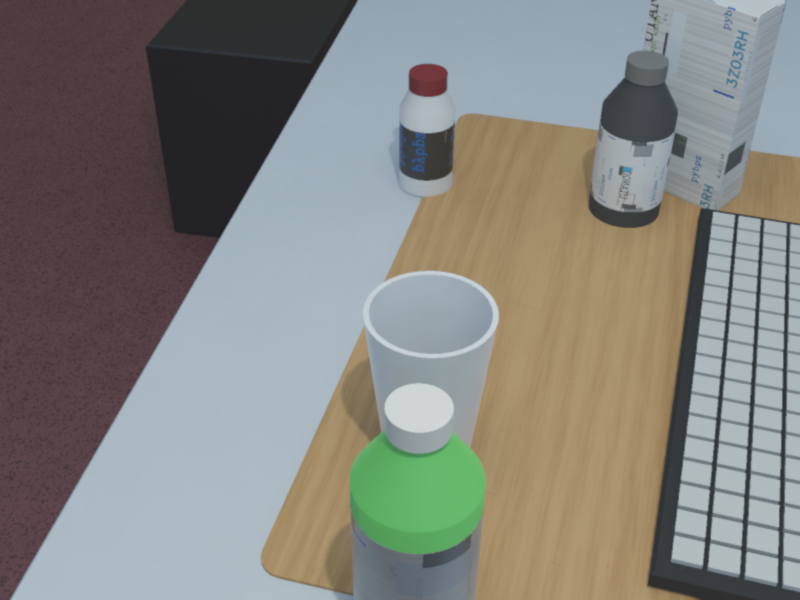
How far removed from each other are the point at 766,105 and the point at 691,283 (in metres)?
0.316

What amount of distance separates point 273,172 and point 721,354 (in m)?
0.400

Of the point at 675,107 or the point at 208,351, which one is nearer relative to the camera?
the point at 208,351

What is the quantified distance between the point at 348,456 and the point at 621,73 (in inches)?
22.03

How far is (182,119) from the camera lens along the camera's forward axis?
1.866 meters

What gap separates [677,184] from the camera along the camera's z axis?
33.74 inches

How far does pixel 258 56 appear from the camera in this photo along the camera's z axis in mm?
1759

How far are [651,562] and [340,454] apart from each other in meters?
0.191

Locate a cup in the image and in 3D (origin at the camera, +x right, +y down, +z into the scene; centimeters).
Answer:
(432,328), at (1.9, 1.7, 62.7)

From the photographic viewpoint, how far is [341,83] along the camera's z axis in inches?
40.04

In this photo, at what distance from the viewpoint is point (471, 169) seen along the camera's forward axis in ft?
2.936

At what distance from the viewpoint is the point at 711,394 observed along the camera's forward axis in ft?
2.173

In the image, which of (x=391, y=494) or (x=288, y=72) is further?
(x=288, y=72)

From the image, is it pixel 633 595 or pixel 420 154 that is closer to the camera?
pixel 633 595

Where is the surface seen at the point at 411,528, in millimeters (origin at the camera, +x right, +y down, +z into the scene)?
(5, 100, 468)

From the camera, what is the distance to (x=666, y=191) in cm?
86.8

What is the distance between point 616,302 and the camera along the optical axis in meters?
0.759

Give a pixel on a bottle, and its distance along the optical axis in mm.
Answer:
[416, 504], 467 mm

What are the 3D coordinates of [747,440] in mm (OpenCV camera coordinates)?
(206, 83, 632)
